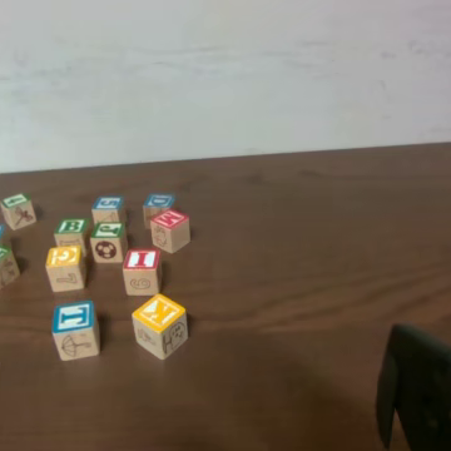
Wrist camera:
Taken left-right from the claw, the yellow block located at (162, 311) is located 5 millimetres left.
Projected onto the approach axis, the distance from the fingertips to the yellow block located at (162, 311) comes to 180 millimetres.
